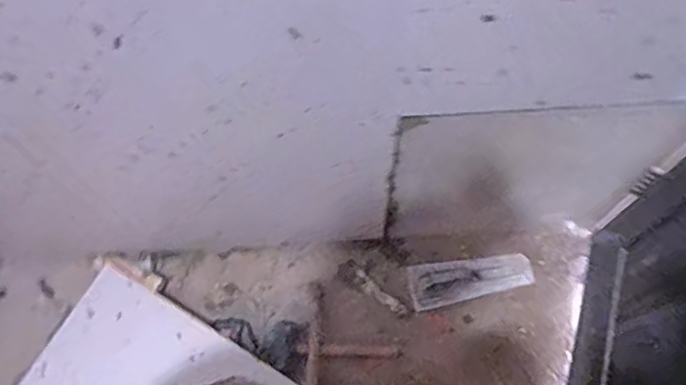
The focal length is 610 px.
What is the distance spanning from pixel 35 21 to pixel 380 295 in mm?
1026

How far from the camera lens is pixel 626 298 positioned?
119.5 cm

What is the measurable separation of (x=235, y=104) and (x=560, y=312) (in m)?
1.011

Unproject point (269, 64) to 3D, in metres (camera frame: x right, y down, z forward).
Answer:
(-0.097, -0.170, 0.807)

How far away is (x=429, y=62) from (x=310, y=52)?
165mm

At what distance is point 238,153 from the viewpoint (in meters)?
1.060

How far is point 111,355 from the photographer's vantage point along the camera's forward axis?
1.411 m

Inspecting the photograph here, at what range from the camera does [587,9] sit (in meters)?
0.744

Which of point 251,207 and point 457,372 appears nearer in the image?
point 251,207

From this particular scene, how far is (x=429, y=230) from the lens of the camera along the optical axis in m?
1.496

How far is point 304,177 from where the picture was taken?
1162mm

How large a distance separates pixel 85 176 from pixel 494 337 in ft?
3.269

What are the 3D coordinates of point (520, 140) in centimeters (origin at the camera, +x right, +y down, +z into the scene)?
(35.3, -10.4, 121.8)

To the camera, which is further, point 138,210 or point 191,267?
point 191,267

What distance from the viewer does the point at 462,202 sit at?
1419 mm

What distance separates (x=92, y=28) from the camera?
2.373 ft

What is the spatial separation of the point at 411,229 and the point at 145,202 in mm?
627

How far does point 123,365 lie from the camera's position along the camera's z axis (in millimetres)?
1407

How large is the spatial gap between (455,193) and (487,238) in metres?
0.210

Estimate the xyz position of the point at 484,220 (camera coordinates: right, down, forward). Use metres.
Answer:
(0.339, 0.067, 1.468)
